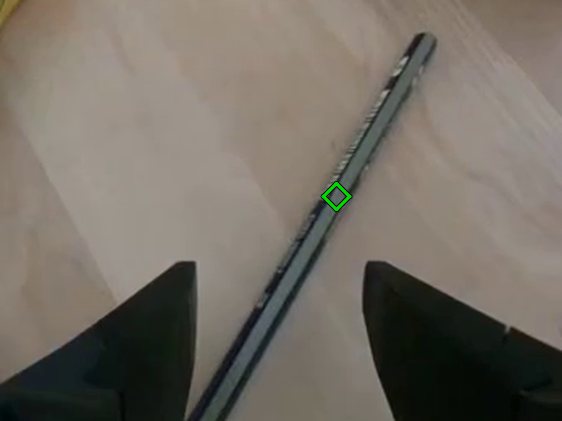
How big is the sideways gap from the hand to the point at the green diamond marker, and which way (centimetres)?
right 1.8
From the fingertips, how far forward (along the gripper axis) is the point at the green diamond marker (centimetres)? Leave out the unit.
3.5
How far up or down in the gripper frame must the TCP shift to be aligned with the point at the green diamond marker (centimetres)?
up 0.5
